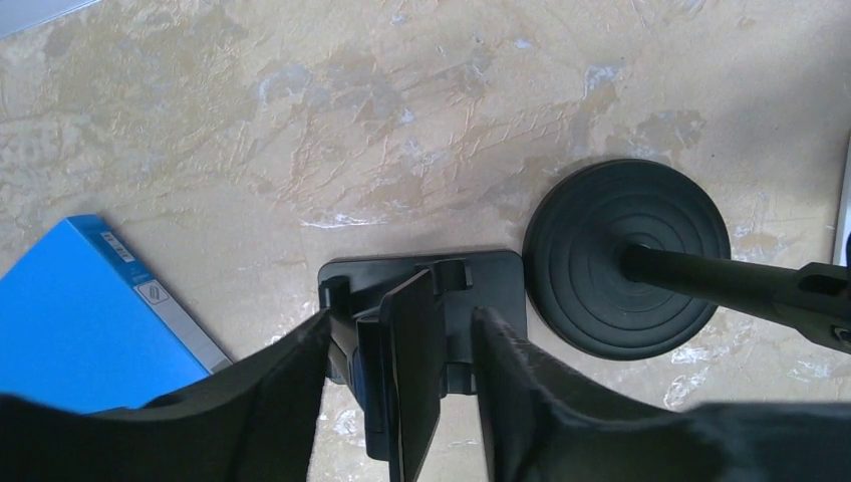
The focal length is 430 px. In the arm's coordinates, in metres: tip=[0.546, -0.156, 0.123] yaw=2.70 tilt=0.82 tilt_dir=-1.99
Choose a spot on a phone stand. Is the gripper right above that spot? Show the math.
Phone stand: at (497, 286)
Where the gripper would land: (409, 318)
Error right in the picture ≈ 0.043 m
Error up in the picture ≈ 0.001 m
Picture right, in the arm's axes = (cos(yaw), sin(yaw)) = (cos(2.70), sin(2.70)) = (-0.904, 0.427)
Picture up, in the arm's axes = (-sin(yaw), cos(yaw)) = (-0.427, -0.904)
Move = error right * picture right + error up * picture up = 0.043 * (-0.904, 0.427) + 0.001 * (-0.427, -0.904) = (-0.039, 0.017) m
Target = tip + move = (0.546, -0.156) + (-0.039, 0.017) = (0.507, -0.139) m
Distance to move = sqrt((-0.039)^2 + 0.017^2) = 0.043 m
Lined up (within 0.02 m)? 0.043 >= 0.02, so no
